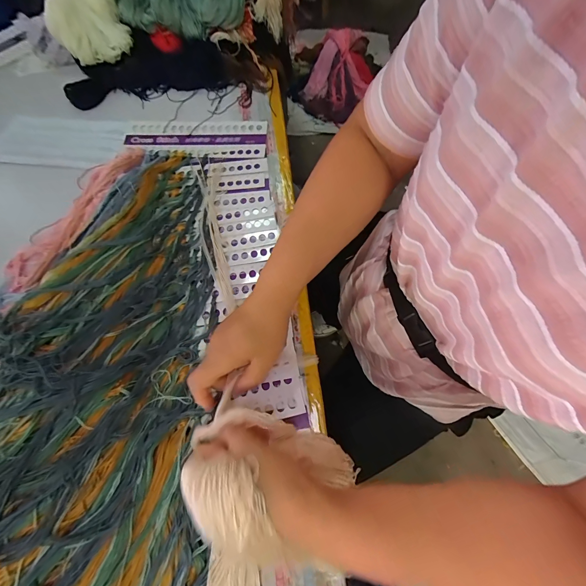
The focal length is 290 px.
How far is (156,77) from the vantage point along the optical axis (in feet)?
1.69

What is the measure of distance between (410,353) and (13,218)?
658mm

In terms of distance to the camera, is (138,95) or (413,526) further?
(138,95)

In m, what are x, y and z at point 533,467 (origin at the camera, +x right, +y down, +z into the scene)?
(0.678, 0.491, 0.814)

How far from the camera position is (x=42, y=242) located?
0.42 metres

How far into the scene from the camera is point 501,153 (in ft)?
0.59

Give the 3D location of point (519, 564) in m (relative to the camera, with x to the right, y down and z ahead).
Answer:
(0.145, 0.174, 0.184)

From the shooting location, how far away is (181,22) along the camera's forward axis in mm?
516

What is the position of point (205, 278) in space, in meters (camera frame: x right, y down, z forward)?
(-0.118, -0.020, 0.390)

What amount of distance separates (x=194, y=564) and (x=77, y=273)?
335mm

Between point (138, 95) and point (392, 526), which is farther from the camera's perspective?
point (138, 95)

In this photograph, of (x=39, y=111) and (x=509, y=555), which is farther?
(x=39, y=111)

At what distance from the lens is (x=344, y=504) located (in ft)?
0.73

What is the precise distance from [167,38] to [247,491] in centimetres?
70.2

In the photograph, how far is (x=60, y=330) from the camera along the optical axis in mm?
312

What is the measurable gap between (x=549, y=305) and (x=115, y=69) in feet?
2.38

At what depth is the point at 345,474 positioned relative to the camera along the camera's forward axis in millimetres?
303

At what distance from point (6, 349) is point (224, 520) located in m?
0.27

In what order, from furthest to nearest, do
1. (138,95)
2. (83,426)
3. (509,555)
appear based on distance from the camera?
(138,95) > (83,426) > (509,555)

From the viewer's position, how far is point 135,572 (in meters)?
0.26

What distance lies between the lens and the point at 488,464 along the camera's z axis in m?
0.83

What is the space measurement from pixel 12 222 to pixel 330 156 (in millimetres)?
543

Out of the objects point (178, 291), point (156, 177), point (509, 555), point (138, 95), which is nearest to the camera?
point (509, 555)
